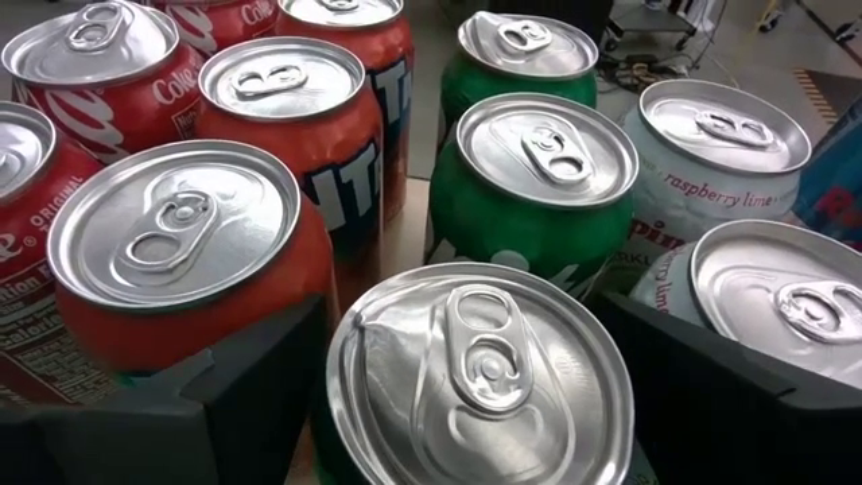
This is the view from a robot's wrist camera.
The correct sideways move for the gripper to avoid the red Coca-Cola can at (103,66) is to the right.
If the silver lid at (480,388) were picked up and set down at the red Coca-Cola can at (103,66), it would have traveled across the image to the left.
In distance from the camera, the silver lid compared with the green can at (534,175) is closer.
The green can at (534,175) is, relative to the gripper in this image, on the right.
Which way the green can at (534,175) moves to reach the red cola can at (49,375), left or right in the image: left.
